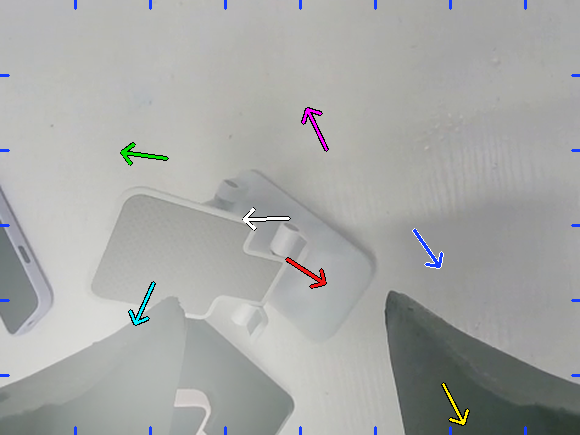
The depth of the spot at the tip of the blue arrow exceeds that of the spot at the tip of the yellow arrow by 18 cm.
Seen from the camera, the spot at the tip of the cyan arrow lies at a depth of 12 cm.
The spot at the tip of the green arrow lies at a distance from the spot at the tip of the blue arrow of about 25 cm.
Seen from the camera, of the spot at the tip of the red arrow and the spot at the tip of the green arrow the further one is the spot at the tip of the green arrow.
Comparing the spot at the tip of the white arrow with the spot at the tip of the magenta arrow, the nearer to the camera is the spot at the tip of the white arrow.
